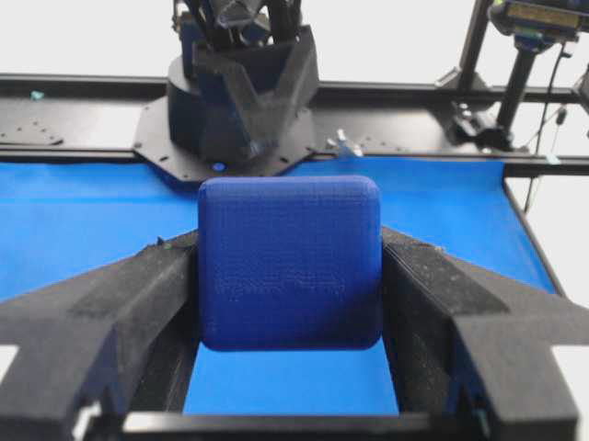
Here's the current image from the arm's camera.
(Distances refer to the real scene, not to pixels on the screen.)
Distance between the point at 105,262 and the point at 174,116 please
Just about 17.7 centimetres.

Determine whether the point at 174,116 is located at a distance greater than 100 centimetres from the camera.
no

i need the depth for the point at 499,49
About 85.4 centimetres from the camera.

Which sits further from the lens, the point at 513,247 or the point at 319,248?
That's the point at 513,247.

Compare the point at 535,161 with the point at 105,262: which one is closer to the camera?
The nearer one is the point at 105,262.

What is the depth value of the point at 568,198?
I'd estimate 64.7 centimetres.

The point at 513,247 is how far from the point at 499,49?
Roughly 39.8 centimetres.

